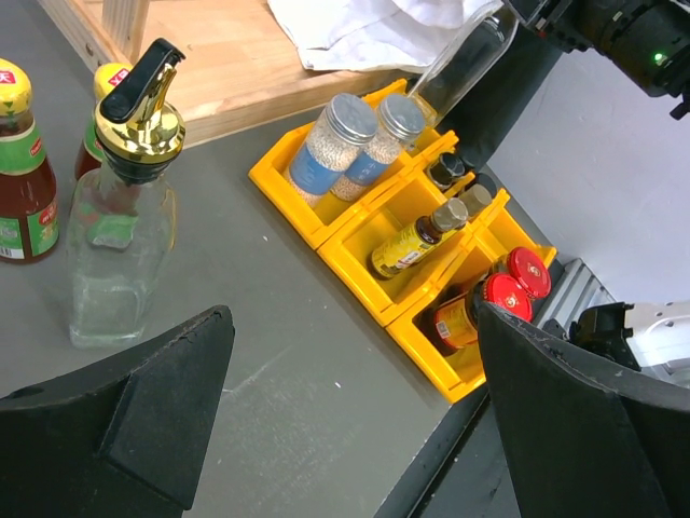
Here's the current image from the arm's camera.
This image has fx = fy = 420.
Is it the case that the surface at (306, 268) is closer to the camera than the surface at (626, 83)?
yep
If you stretched a string from the surface at (453, 437) straight to the surface at (38, 409), how long would it be?
Approximately 528mm.
Looking at this photo, what's the depth of the surface at (17, 205)?
Approximately 291mm.
